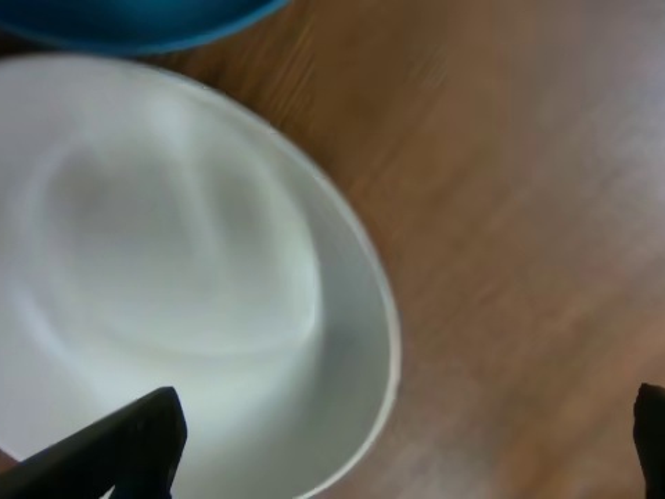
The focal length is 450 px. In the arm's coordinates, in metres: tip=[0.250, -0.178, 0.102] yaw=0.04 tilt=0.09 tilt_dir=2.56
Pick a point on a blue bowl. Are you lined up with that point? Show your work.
Blue bowl: at (108, 27)
Going straight down, the gripper lands at: (418, 235)
Offset right in the image: about -0.101 m
Offset up in the image: about 0.081 m
Image right, in the arm's axes = (cos(yaw), sin(yaw)) = (cos(0.04), sin(0.04)) = (0.999, 0.040)
Image up, in the arm's axes = (-sin(yaw), cos(yaw)) = (-0.040, 0.999)
Move = offset right * image right + offset up * image up = -0.101 * (0.999, 0.040) + 0.081 * (-0.040, 0.999) = (-0.104, 0.077) m
New position = tip + move = (0.250, -0.178) + (-0.104, 0.077) = (0.146, -0.101) m
Length of the move = sqrt((-0.104)^2 + 0.077^2) = 0.129 m
Lined up (within 0.02 m)? 0.129 >= 0.02, so no
